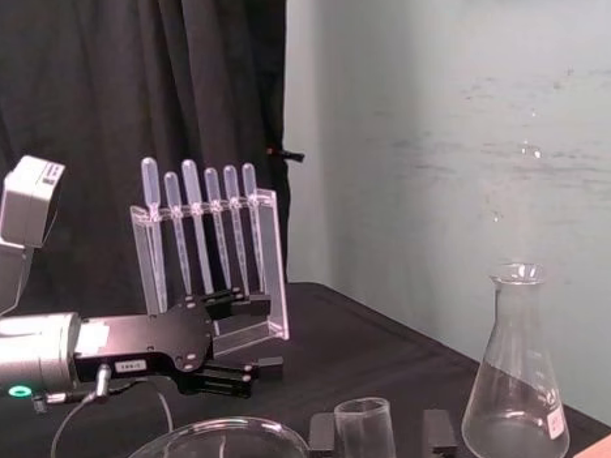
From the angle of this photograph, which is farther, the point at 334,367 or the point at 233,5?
the point at 233,5

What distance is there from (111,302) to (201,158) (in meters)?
0.457

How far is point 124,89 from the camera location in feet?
3.659

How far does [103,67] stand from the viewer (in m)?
1.134

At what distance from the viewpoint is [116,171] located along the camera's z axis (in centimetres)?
118.2

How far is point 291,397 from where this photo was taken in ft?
1.731

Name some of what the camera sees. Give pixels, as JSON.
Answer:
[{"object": "test tube", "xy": [371, 453]}]

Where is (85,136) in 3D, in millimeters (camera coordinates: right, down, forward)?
(-477, -201, 1171)

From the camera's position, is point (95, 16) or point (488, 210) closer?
point (488, 210)

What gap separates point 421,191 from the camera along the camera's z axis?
40.43 inches

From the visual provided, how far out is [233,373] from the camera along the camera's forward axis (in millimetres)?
383

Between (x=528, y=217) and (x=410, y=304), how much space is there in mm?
409

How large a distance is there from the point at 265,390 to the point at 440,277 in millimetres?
573

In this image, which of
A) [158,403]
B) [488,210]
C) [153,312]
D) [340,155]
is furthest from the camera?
[340,155]

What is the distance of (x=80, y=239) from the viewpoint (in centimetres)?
121.1

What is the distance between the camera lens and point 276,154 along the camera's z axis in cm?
125.7

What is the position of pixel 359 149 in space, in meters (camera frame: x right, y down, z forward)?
(0.128, -0.185, 1.206)

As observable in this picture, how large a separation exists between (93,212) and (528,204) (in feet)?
3.063
